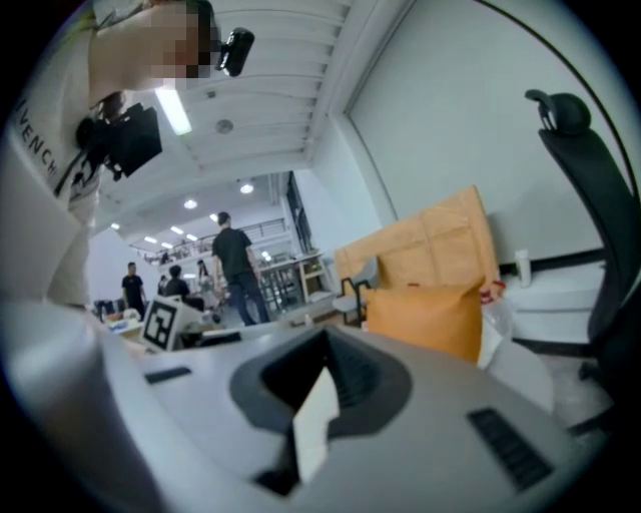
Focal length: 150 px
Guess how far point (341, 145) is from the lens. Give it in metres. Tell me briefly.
1.6m, roughly.
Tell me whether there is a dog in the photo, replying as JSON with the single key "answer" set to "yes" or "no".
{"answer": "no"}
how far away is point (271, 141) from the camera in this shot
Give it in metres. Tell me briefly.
About 2.0m from the camera.
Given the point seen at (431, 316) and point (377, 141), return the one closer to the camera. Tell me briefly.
The point seen at (431, 316) is closest.
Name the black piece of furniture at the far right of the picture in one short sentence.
It is a black office chair with a headrest.
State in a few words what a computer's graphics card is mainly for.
Rendering images and video
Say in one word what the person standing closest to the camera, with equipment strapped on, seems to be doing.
Recording
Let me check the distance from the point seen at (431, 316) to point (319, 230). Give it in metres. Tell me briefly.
approx 2.8m
